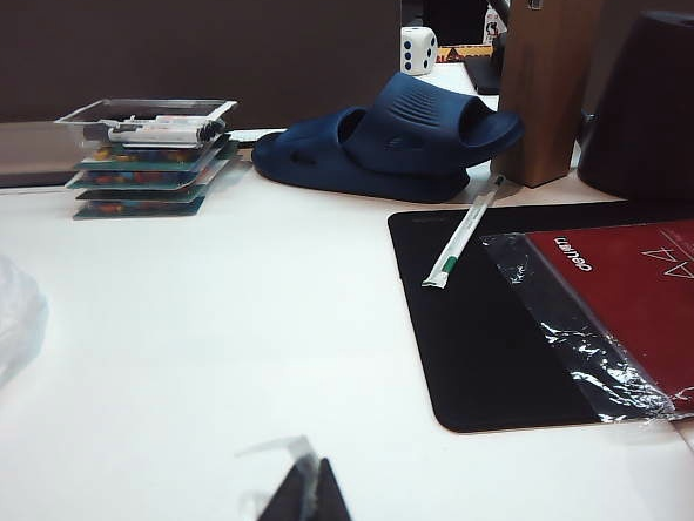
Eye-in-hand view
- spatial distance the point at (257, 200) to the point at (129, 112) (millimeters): 201
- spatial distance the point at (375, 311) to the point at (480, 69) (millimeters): 831
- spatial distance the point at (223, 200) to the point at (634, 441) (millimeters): 458
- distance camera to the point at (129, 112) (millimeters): 648
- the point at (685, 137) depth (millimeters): 517
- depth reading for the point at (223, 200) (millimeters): 599
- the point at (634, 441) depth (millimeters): 294
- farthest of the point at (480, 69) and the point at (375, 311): point at (480, 69)
